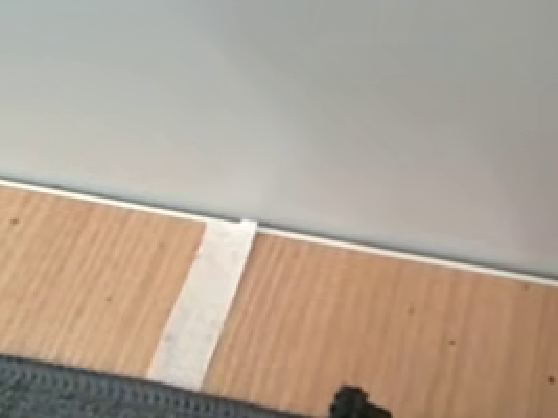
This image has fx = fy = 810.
Which one is less deep in the scene, the short white tape strip at pixel x=205, y=299 or pixel x=510, y=387?
=> pixel x=510, y=387
Please identify which of pixel x=159, y=312 and pixel x=462, y=197 is nearest the camera.
=> pixel x=462, y=197
Distance of pixel x=373, y=149 from the lens? I need it in centimetres.
=> ~14.5 centimeters
Less than 8 centimeters between the lens and pixel x=264, y=138?
=> no
Say the depth of pixel x=237, y=402. I need it in centimetres.
=> ~15.8 centimeters
How far off is pixel x=529, y=256 from whoever took this picture? I need it in centimetres.
=> ~15.2 centimeters
Find the distance between the short white tape strip at pixel x=205, y=299 and pixel x=529, y=256. I need it in centimetres.
=> ~6.7 centimeters
